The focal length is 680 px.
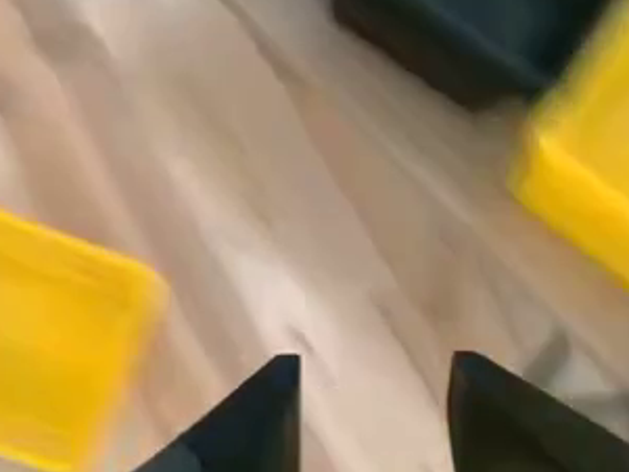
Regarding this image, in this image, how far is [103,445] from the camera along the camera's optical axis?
369mm

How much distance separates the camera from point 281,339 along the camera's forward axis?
0.410 metres

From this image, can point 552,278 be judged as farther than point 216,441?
Yes

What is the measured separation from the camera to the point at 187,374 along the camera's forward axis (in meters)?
0.387

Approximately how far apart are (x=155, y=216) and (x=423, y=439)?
0.215 metres

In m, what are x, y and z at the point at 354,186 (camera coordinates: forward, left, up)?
(0.459, -0.027, 0.033)

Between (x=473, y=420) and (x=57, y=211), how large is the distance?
14.42 inches

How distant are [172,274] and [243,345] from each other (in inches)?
2.38

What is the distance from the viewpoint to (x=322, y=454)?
38.9cm

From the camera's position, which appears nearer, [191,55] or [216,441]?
[216,441]

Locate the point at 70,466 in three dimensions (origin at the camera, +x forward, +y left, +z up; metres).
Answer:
(0.363, 0.134, -0.126)

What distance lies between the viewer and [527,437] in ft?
0.246

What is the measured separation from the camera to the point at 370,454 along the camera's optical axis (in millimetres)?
395

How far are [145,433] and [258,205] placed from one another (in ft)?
0.514

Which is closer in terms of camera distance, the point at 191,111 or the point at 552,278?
the point at 552,278

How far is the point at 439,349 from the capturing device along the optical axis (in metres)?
0.433

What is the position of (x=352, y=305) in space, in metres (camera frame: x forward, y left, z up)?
(0.429, -0.024, -0.045)

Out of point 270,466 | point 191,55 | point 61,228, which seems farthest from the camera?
point 191,55

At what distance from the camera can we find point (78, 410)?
0.372m

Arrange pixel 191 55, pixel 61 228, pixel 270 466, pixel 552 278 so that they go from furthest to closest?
pixel 191 55 > pixel 61 228 > pixel 552 278 > pixel 270 466

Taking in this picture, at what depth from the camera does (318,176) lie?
456mm

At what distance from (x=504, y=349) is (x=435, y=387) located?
0.051m
